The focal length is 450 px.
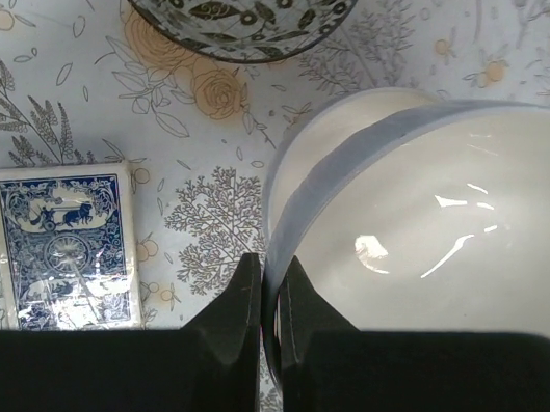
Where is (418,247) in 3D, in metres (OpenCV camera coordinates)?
(0.056, 0.016, 0.173)

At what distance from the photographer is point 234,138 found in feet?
0.83

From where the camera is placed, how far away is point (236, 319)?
0.09 meters

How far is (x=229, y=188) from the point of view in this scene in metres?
0.26

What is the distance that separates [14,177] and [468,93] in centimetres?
26.3

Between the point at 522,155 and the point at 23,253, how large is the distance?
0.22 m

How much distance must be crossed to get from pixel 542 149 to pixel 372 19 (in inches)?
6.02

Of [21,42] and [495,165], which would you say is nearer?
[495,165]

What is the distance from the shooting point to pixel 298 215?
115 millimetres

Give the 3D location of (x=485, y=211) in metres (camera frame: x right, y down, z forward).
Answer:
(0.078, 0.002, 0.164)

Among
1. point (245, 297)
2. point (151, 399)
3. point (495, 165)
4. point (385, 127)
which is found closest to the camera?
point (151, 399)

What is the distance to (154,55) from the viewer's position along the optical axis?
0.23 m

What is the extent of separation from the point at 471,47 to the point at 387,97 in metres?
0.12

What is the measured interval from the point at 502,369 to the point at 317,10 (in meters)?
0.20

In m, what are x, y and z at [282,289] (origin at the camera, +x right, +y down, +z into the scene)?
(0.002, 0.020, 0.109)

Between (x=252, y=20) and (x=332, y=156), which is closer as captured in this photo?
(x=332, y=156)

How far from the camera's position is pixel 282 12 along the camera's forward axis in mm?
223

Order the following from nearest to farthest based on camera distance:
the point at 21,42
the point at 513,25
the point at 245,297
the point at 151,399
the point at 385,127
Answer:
the point at 151,399
the point at 245,297
the point at 385,127
the point at 21,42
the point at 513,25

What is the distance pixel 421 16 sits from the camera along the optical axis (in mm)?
263

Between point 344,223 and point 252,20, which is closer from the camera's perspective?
point 344,223

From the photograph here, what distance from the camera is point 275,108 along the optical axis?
0.25 metres

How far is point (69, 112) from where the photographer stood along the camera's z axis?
230mm

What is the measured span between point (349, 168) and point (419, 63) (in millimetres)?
188
